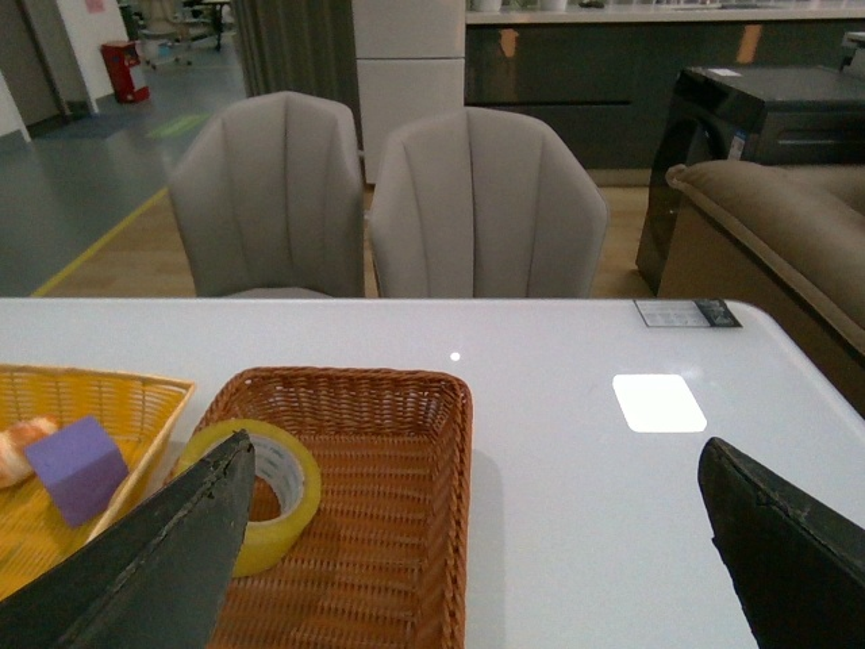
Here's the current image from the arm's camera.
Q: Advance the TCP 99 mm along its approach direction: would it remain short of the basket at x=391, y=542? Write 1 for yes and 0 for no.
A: 1
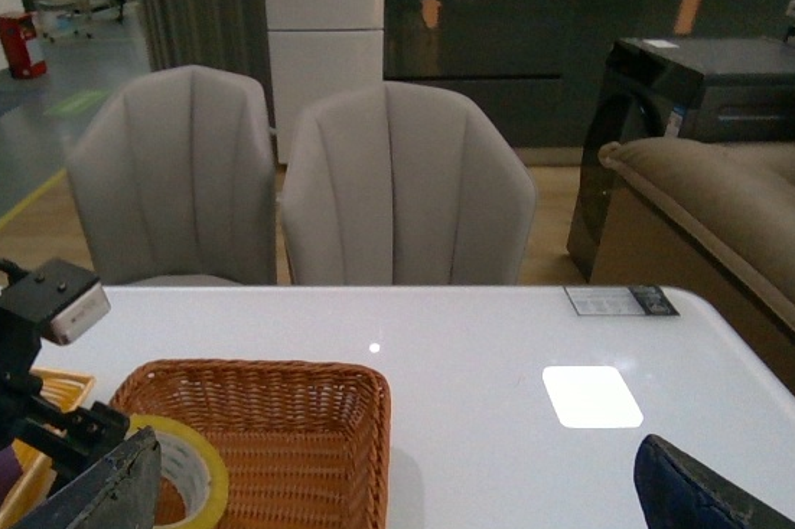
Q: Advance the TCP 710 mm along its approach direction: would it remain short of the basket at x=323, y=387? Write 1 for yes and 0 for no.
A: 0
